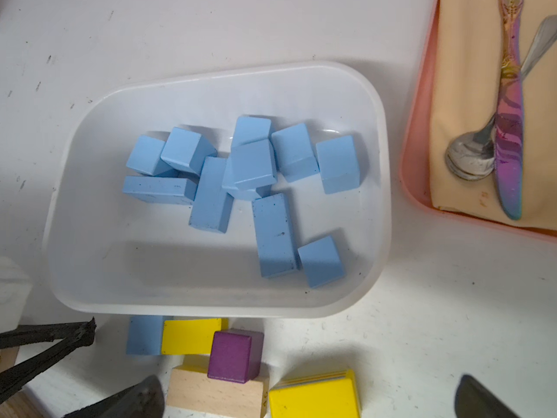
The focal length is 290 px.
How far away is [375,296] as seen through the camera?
0.712 ft

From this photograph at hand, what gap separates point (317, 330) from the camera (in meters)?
0.22

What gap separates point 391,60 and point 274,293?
0.22 meters

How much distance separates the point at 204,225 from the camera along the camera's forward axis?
256 mm

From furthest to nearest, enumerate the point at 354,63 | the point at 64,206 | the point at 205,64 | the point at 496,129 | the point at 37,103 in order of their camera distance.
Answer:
the point at 37,103
the point at 205,64
the point at 354,63
the point at 64,206
the point at 496,129

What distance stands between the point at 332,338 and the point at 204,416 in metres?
0.12

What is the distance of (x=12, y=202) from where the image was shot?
345 millimetres

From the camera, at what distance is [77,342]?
0.26 metres

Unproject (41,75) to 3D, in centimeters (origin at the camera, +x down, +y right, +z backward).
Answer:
(-14.7, -28.0, -38.9)

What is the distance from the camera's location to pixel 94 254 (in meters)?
0.26

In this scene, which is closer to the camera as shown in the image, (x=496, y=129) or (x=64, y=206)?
(x=496, y=129)

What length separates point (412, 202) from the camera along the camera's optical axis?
228mm

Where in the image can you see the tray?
[232,312]

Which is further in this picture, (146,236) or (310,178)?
(146,236)

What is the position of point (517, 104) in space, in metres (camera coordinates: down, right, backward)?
(-0.076, 0.187, -0.213)

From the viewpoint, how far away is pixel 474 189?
0.20m

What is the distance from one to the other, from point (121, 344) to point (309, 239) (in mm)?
185

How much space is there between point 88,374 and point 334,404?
217mm
